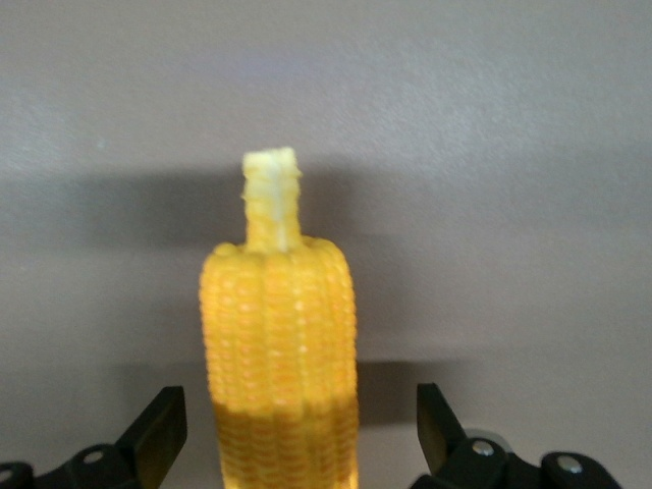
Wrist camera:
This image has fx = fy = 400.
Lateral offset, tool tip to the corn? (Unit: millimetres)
5 left
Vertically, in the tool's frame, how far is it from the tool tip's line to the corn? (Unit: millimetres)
47 up
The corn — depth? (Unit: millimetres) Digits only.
120
